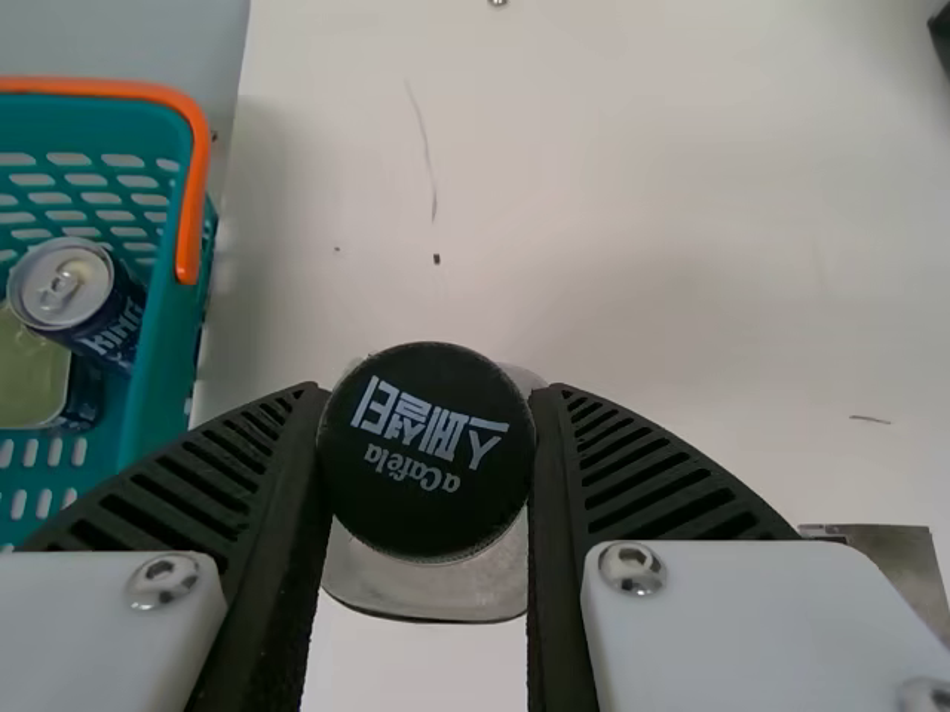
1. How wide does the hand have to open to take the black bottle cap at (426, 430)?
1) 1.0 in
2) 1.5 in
2) 1.5 in
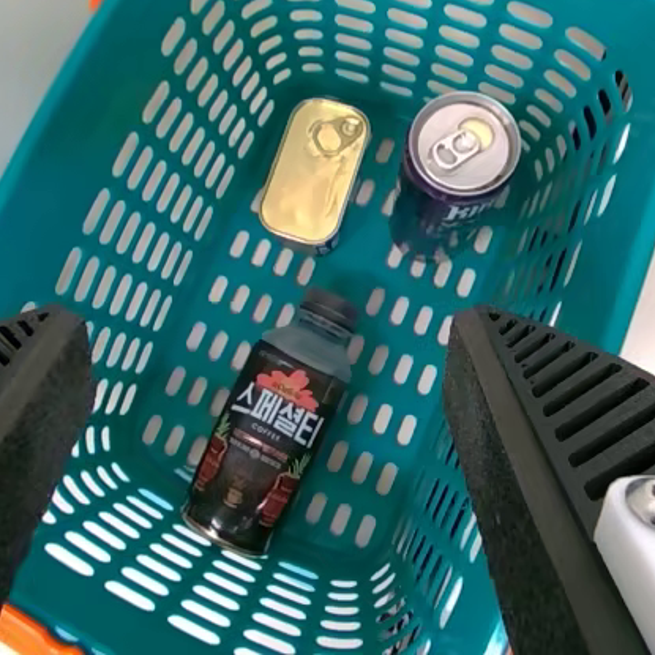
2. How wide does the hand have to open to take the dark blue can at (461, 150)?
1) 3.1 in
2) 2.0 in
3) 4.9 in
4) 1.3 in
2) 2.0 in
